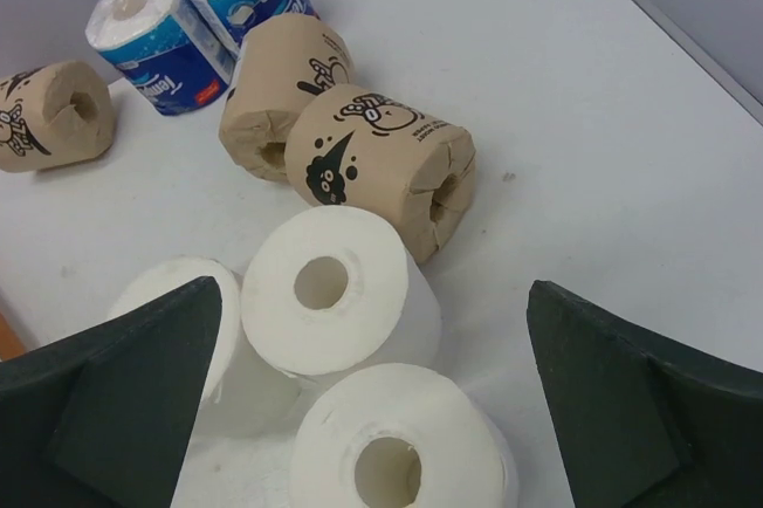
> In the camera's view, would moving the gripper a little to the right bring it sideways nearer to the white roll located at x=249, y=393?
No
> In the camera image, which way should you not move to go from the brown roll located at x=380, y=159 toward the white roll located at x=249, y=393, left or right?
Right
